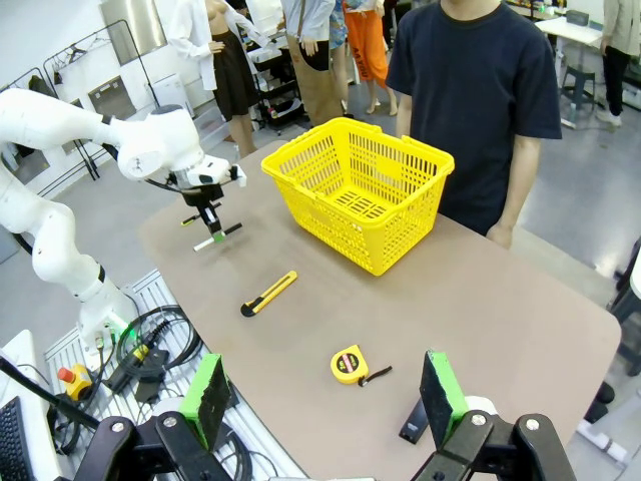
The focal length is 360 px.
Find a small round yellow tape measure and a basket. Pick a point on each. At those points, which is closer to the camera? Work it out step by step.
Small round yellow tape measure: at (348, 366), depth ≈ 60.0 cm
Basket: at (362, 187), depth ≈ 93.0 cm
Depths: 60.0 < 93.0
Closer to the camera: small round yellow tape measure
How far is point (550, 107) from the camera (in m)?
0.60
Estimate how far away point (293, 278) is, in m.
0.78
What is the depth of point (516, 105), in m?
0.66
